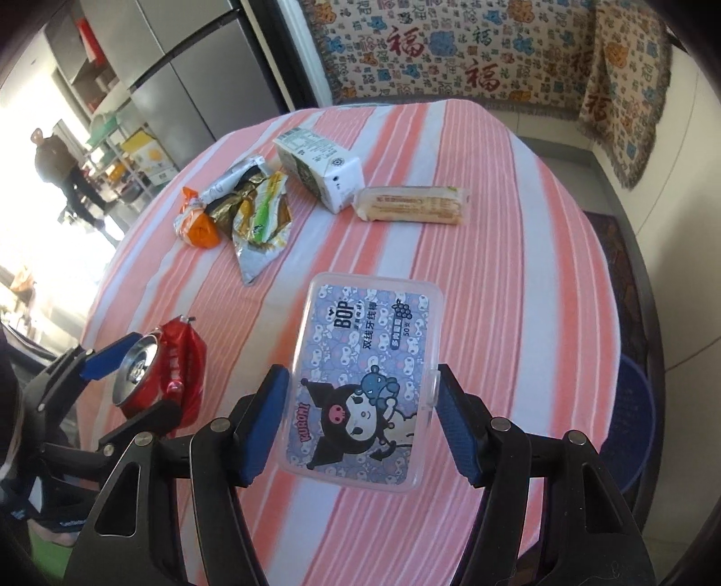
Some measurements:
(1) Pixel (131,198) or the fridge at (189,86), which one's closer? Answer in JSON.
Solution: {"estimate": "fridge at (189,86)"}
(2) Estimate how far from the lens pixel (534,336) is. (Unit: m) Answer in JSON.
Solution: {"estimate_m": 0.150}
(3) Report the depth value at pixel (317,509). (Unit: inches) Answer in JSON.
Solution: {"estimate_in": 5.2}
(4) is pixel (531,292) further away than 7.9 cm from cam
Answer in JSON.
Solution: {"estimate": true}
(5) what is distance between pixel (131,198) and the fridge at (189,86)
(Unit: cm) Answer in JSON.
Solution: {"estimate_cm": 123.1}
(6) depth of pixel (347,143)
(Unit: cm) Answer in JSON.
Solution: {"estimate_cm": 30.4}
